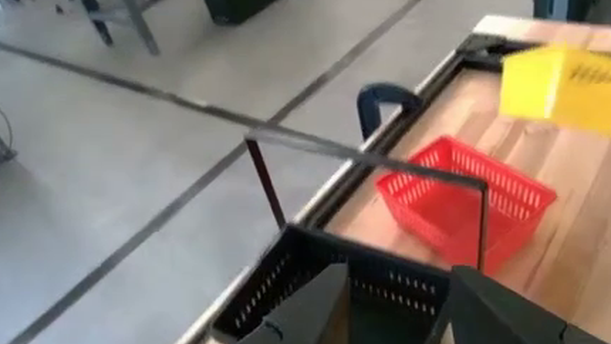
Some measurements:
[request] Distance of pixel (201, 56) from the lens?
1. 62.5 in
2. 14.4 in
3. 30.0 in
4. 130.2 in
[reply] 4
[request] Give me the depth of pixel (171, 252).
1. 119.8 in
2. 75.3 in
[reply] 2
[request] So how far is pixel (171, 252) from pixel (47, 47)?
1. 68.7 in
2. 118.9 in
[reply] 2
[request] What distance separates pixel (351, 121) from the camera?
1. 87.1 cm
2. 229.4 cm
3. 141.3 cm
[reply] 2
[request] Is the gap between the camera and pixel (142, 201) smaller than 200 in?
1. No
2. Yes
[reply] 2
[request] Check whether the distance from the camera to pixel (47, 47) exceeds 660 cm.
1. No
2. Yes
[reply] 1
